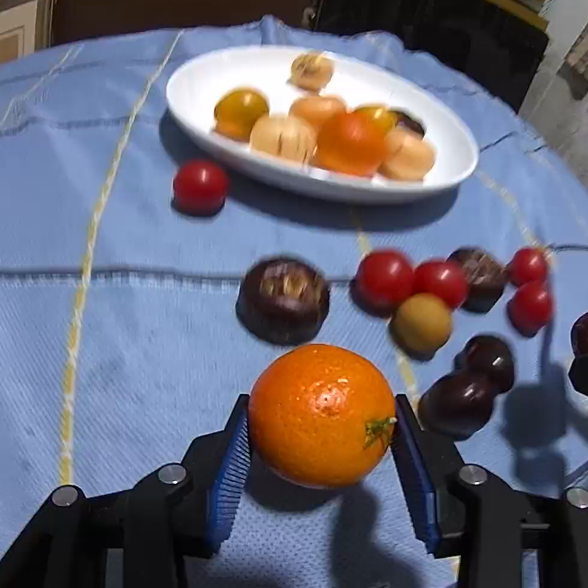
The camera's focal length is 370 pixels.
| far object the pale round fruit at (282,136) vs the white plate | the white plate |
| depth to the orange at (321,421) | 9.4 cm |
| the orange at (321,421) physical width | 4.2 cm |
